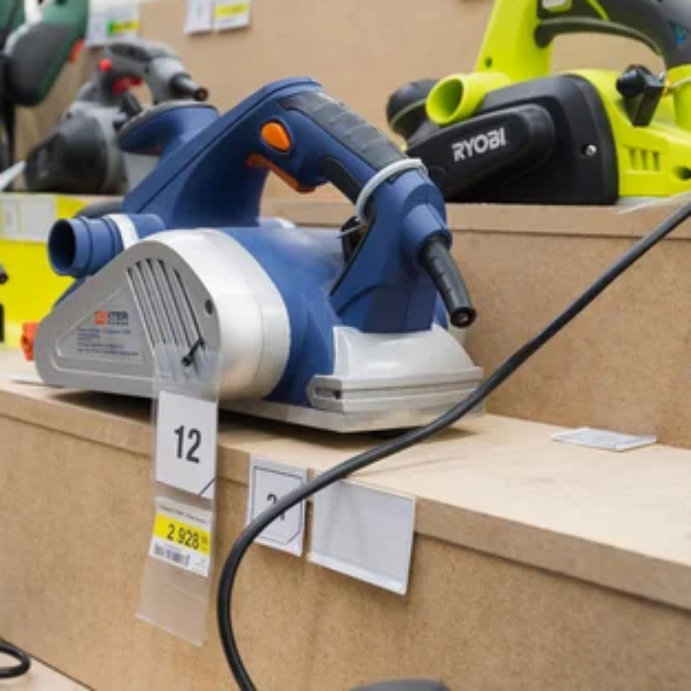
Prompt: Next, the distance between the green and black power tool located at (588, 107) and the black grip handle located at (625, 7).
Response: 0.097 meters

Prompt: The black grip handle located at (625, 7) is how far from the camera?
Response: 1.244 meters

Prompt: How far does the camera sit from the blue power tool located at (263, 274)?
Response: 1.067 meters

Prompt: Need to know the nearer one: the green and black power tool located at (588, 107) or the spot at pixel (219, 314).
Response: The spot at pixel (219, 314)

